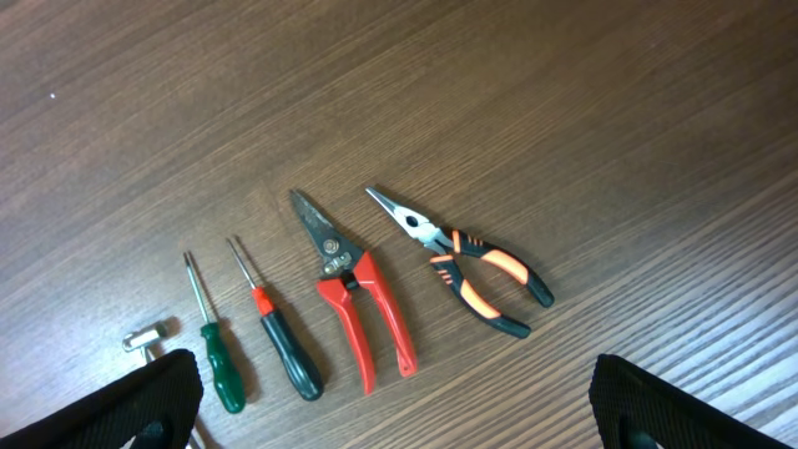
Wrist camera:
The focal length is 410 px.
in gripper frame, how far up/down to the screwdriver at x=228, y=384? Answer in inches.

It's 6.9 in down.

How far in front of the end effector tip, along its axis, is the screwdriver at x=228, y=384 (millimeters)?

161 mm.

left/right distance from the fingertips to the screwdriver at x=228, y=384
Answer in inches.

It's 5.2 in to the left.

